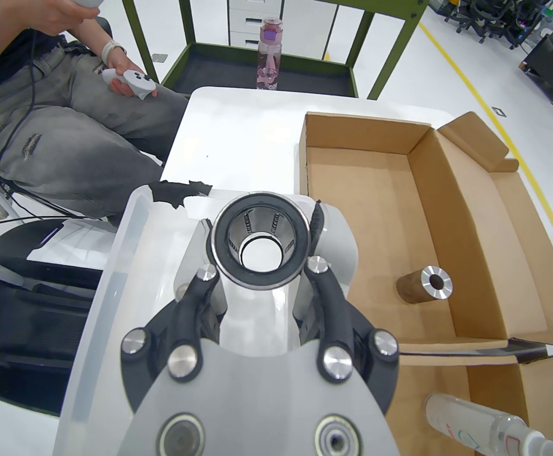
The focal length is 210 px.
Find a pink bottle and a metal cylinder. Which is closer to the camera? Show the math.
Pink bottle: at (268, 55), depth ≈ 62.9 cm
Metal cylinder: at (426, 286), depth ≈ 22.1 cm
Compare the depths: 22.1 < 62.9
Answer: metal cylinder
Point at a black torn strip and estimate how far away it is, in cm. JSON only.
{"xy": [172, 192], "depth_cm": 21.5}
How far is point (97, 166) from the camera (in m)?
0.409
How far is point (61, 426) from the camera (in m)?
0.126
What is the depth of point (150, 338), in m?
0.068
